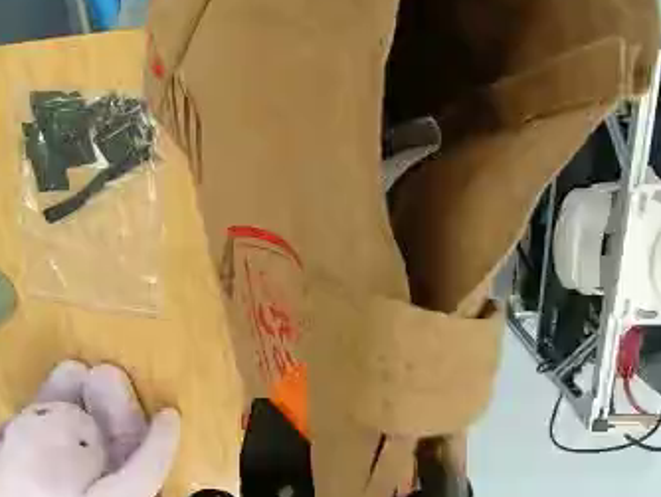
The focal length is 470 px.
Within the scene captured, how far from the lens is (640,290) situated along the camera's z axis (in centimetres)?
63.3

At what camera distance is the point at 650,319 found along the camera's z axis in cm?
63.8

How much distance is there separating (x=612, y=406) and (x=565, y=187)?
366 mm

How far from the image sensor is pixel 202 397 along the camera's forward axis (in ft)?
1.805

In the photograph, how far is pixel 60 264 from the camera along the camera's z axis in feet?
1.737

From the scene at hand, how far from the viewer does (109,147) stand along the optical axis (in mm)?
499

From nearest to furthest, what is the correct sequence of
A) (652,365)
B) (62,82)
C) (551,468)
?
1. (62,82)
2. (652,365)
3. (551,468)

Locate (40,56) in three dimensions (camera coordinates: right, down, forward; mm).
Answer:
(-292, -191, 486)

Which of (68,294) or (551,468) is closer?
(68,294)

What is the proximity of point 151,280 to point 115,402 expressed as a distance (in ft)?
0.487

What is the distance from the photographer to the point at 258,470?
0.129m

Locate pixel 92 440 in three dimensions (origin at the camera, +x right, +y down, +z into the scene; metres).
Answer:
(-0.245, 0.197, 0.454)

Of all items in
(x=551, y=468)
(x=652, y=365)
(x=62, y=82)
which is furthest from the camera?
(x=551, y=468)

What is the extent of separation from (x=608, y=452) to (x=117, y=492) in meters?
1.320

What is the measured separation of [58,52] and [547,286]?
816mm

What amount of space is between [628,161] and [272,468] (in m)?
0.656

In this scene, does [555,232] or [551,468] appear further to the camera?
[551,468]

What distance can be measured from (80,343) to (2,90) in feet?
0.936

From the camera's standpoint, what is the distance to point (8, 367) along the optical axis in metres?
0.563

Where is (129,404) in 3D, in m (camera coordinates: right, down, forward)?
(-0.237, 0.184, 0.527)

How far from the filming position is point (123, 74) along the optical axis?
0.483 metres

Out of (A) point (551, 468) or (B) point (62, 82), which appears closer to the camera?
(B) point (62, 82)

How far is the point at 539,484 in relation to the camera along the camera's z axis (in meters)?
1.302
